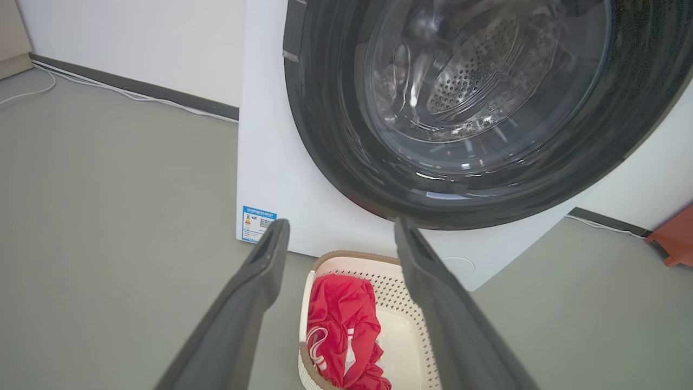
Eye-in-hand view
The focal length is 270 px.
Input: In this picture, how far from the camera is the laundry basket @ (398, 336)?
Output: About 59.0 centimeters
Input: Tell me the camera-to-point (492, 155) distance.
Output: About 45.5 centimeters
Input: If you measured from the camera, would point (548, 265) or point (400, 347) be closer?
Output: Point (400, 347)
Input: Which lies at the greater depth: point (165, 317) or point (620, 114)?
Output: Point (165, 317)
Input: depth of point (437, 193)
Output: About 47.3 centimeters
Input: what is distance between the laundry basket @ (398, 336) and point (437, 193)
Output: About 33.8 centimeters
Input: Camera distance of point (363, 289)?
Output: About 55.3 centimeters
